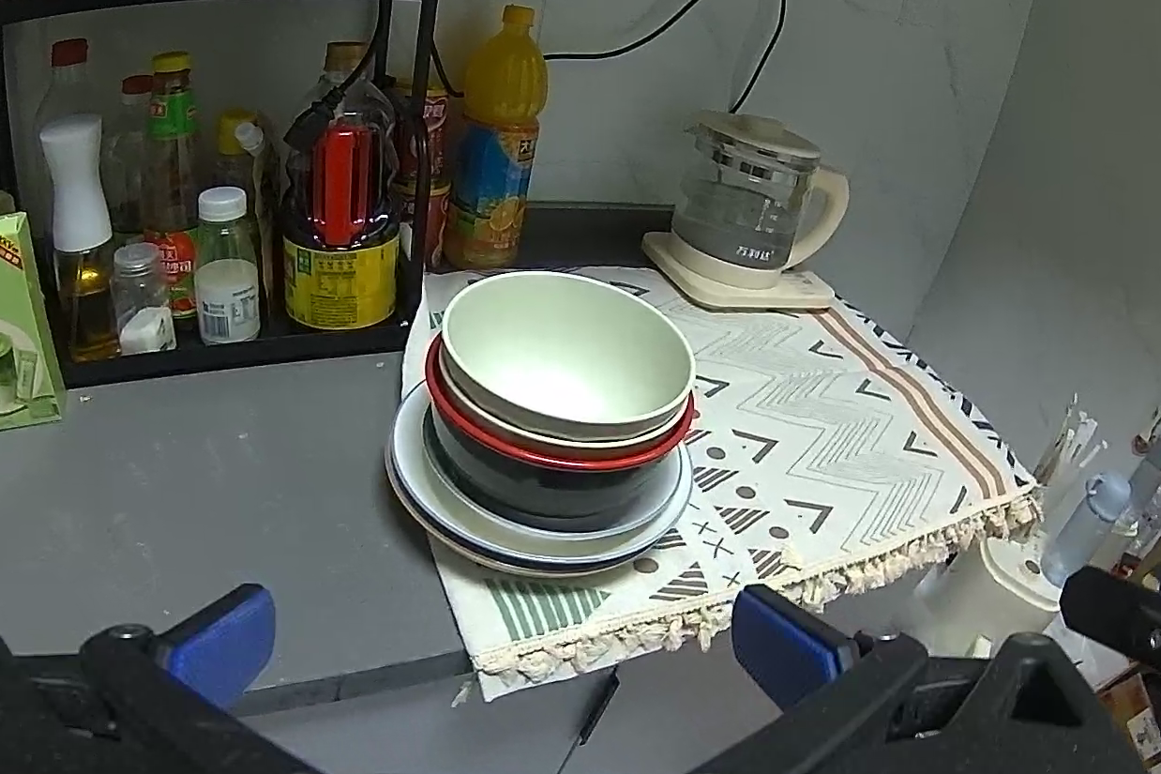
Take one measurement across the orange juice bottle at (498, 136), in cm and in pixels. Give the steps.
Real size ≈ 7.3 cm
Edges: (463, 132), (535, 142)
Apparent size = √((535 − 463)² + (142 − 132)²) = 73 px
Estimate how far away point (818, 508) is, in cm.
53.0
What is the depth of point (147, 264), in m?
0.491
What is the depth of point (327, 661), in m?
0.375
